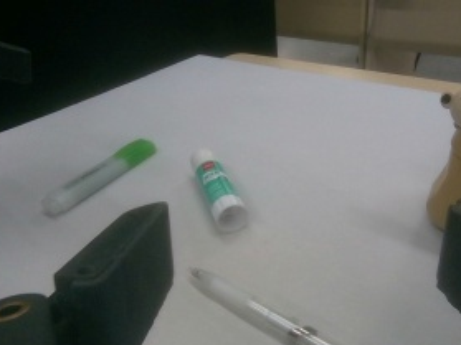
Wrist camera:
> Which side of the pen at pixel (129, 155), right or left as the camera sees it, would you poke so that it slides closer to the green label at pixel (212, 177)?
Left.
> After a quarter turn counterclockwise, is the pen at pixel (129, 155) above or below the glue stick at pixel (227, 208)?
Below.
